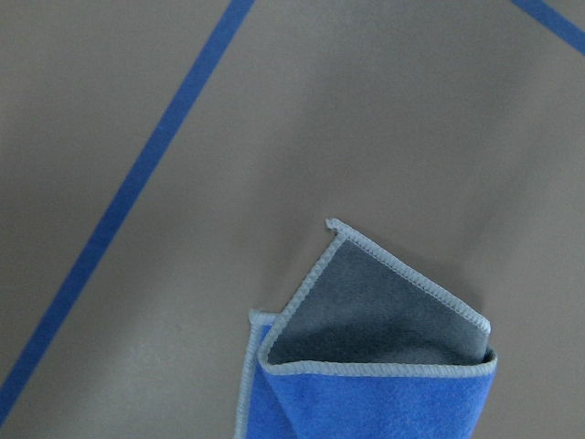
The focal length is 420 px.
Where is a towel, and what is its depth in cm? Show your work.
Pixel: (372, 354)
Edges: (251, 328), (489, 328)
Apparent span = 489 − 251 = 238 px
Real span ≈ 12.2 cm
Distance from the camera = focal length × real span ÷ apparent span = 420 × 12.2 ÷ 238 = 21.5 cm
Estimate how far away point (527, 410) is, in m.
0.247
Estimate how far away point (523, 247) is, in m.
0.237
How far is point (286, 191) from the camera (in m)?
0.222
